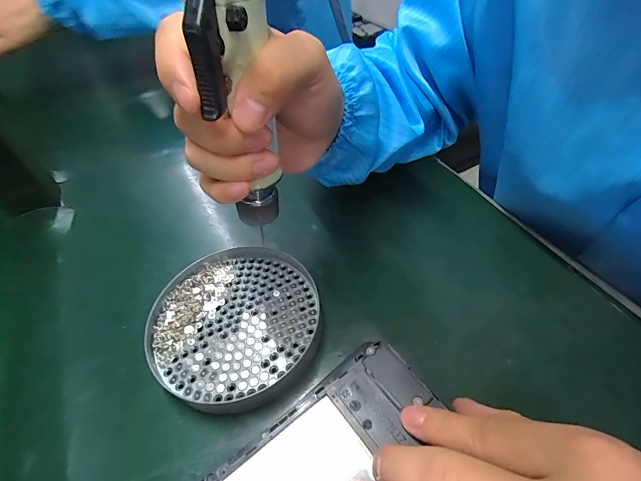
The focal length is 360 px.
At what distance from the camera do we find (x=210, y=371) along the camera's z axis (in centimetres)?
22.5

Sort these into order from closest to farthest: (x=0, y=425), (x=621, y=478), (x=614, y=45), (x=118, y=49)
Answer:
(x=621, y=478) → (x=614, y=45) → (x=0, y=425) → (x=118, y=49)

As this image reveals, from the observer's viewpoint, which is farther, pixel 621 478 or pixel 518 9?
pixel 518 9

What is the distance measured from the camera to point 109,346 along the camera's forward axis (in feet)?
0.84

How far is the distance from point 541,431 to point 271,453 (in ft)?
0.40

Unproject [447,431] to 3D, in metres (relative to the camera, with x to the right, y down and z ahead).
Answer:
(0.056, 0.085, 0.160)

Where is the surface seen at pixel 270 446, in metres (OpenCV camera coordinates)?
(-0.025, 0.103, 0.182)

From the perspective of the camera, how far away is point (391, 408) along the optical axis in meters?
0.18

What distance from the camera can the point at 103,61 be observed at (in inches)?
26.73

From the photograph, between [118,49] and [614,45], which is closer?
[614,45]

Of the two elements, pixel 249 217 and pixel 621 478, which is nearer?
pixel 621 478

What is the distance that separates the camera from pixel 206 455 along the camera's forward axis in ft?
0.67

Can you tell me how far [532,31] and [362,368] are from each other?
21.3 centimetres

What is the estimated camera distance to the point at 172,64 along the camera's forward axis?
0.485 ft

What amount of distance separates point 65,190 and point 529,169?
433 millimetres

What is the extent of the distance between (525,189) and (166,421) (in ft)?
0.93

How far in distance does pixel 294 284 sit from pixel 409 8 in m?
0.24

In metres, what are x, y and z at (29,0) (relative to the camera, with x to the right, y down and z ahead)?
(-0.364, -0.301, 0.454)

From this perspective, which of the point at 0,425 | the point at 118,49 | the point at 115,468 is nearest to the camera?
the point at 115,468

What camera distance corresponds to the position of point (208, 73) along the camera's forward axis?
0.478 feet

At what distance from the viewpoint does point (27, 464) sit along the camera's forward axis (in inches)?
8.20

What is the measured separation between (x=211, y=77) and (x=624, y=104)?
0.644 feet

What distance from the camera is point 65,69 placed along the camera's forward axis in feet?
2.14
